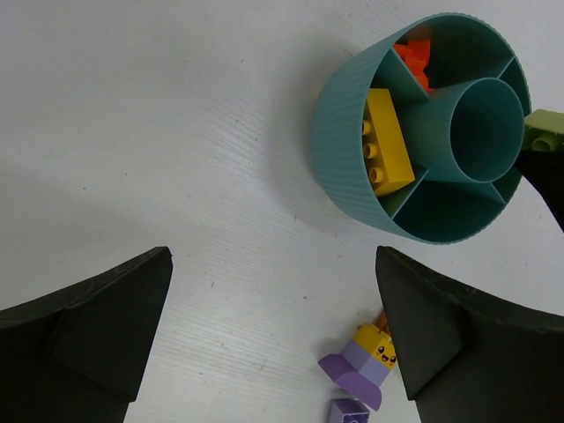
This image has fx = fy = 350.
In a depth map where nearer surfaces are rendered brighter, which of the purple brick seen at 345,410 or the yellow lego seen at 389,165 would appear brighter? Return JSON. Answer: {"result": "the yellow lego"}
Would the round teal plastic dish seen at 463,128 be in the half of this photo touching the neighbouring image if the neighbour went on the right? Return JSON. Answer: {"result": "yes"}
If I nudge the yellow lego seen at 389,165 horizontally to decrease its separation from the gripper, does it move left or right? Return JSON. Answer: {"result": "left"}
If this photo were cropped to just its right half, would most of the yellow lego seen at 389,165 survive the crop? Return JSON. Answer: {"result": "yes"}
